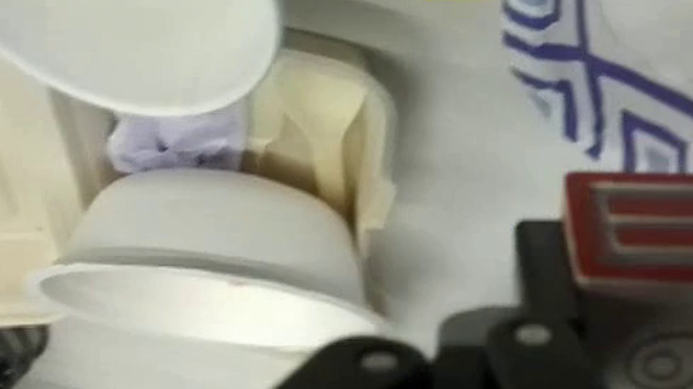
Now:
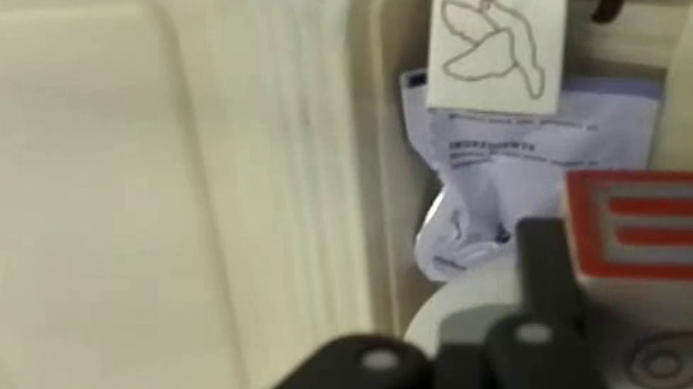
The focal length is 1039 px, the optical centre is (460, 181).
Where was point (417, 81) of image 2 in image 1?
hidden
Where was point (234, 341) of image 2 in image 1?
[0, 181]
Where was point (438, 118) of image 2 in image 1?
hidden
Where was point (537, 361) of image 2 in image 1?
on the gripper
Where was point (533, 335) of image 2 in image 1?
on the gripper
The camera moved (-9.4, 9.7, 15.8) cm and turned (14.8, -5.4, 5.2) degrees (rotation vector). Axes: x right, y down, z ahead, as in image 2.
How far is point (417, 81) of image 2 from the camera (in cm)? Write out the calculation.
In image 1: hidden, so can't triangulate
Depth by eye ≈ 26.0 cm
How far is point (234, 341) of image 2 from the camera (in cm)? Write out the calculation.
In image 1: (0, 181)
Lens distortion: small
Corrected for the turn = (0, 181) rotated by (-14.8, 5.4, -5.2) degrees = (112, 488)
Parallax in y = 488 - 341 = 147 px
Pixels from centre = 488 - 181 = 307 px
Depth = (focal length × move down - pixels from centre × move ahead) / parallax = (1039 × 9.7 - 307 × 15.8) / 147 = (10078.3 - 4850.6) / 147 = 5227.7 / 147 = 35.6 cm
